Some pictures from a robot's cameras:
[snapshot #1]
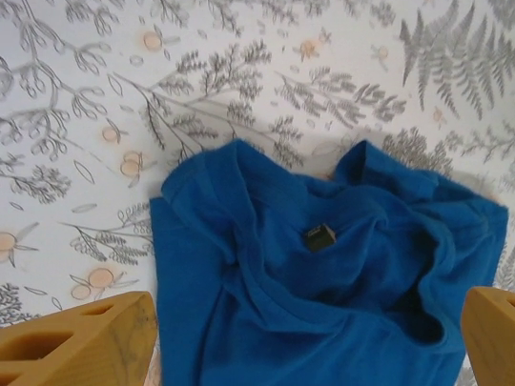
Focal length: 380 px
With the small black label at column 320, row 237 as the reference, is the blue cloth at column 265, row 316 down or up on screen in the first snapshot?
down
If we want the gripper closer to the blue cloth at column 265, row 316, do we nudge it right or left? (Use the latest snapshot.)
left
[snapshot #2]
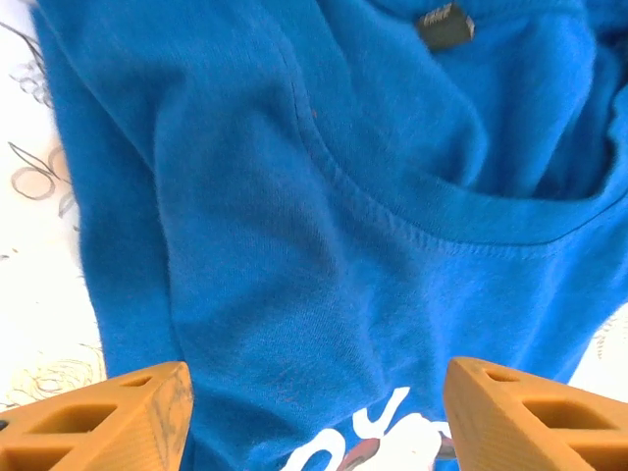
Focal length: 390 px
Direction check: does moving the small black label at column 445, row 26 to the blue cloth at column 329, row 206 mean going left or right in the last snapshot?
left
